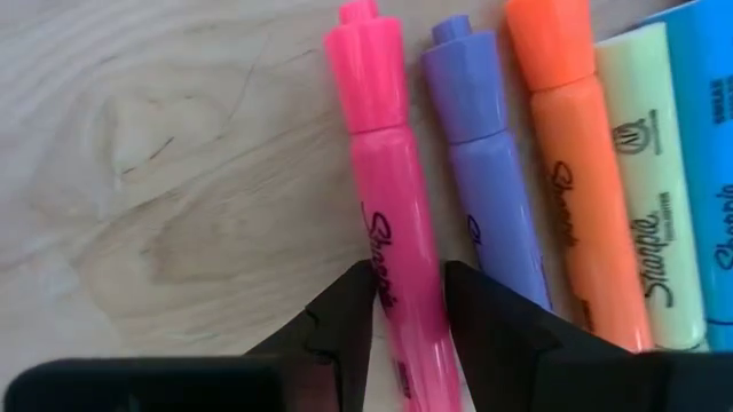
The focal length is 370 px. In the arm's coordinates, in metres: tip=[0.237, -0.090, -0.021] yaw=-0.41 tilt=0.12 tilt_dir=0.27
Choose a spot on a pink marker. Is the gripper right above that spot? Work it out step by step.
Pink marker: pixel (389, 218)
Going straight down, the gripper lands at: (403, 274)
Gap right in the image ≈ -0.006 m
Gap up in the image ≈ 0.021 m
Image right, in the arm's axes = (cos(yaw), sin(yaw)) = (cos(-0.41), sin(-0.41)) = (0.917, -0.399)
Image up, in the arm's axes = (-sin(yaw), cos(yaw)) = (0.399, 0.917)
Move = gap right · image right + gap up · image up = -0.006 · (0.917, -0.399) + 0.021 · (0.399, 0.917) = (0.003, 0.022) m
Target = tip + move = (0.237, -0.090) + (0.003, 0.022) = (0.240, -0.068) m
Distance to move = √(0.003² + 0.022²) = 0.022 m
Lined up (within 0.02 m)? 0.022 ≥ 0.02, so no
